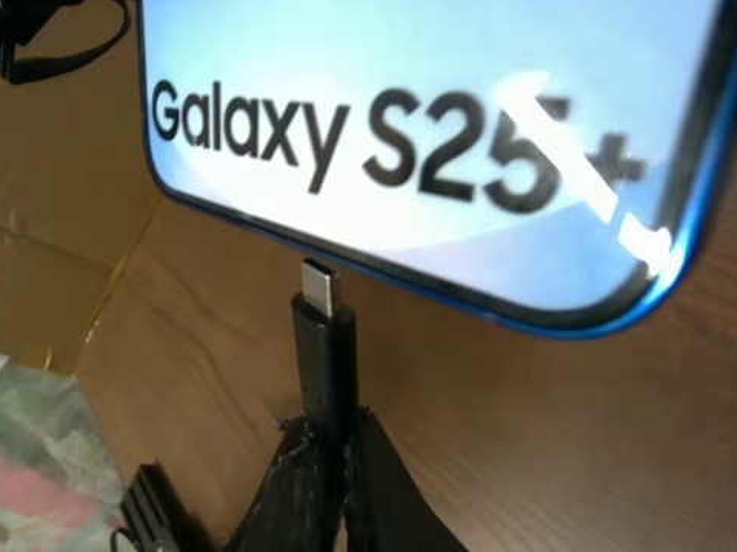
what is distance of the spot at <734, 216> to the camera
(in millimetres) 319 millimetres.
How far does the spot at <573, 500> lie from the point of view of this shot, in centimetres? 31.8 centimetres.
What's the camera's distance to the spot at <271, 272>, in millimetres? 572 millimetres.
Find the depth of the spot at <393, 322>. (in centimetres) 44.4 centimetres.
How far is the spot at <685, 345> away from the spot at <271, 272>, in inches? 15.7 inches.
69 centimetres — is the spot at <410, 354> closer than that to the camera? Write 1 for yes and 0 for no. 1
